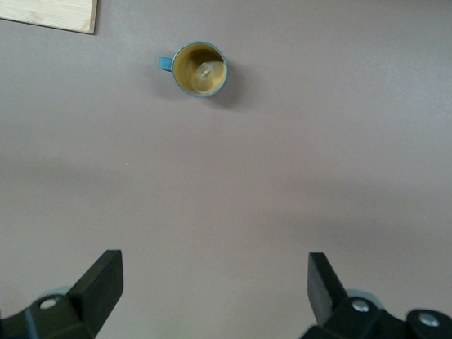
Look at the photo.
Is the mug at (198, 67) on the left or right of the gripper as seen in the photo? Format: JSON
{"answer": "left"}

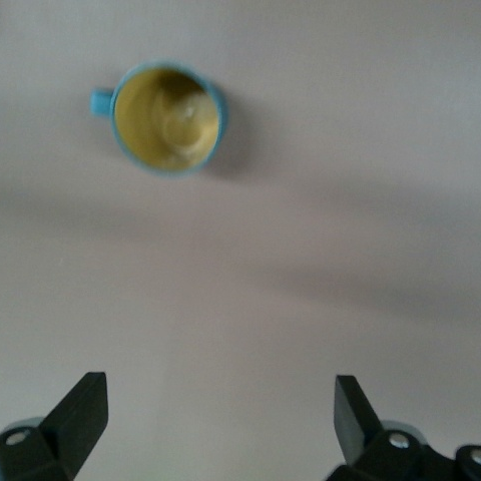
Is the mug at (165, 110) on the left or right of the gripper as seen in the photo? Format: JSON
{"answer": "left"}

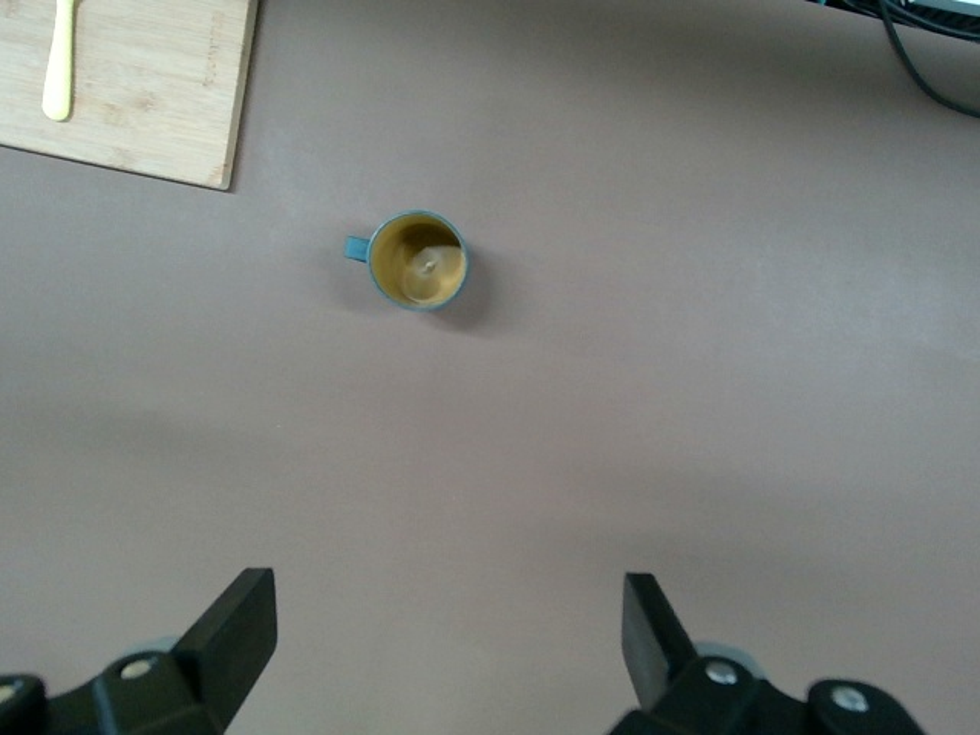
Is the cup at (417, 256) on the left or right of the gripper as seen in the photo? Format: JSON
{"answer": "left"}

